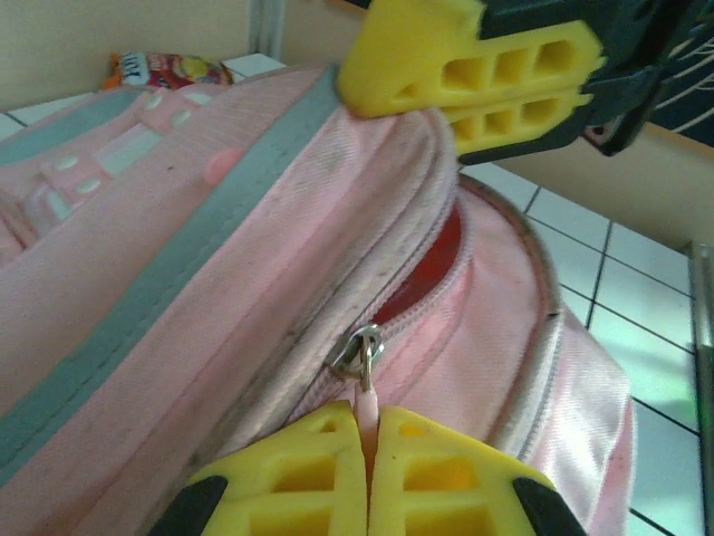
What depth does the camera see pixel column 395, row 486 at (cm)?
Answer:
Approximately 6.2 cm
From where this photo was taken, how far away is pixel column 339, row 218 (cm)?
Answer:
Approximately 10.4 cm
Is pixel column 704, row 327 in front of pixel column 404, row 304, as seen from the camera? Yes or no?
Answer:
No
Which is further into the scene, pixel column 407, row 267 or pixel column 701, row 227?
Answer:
Pixel column 701, row 227
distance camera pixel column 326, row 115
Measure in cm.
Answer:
Approximately 11.6 cm
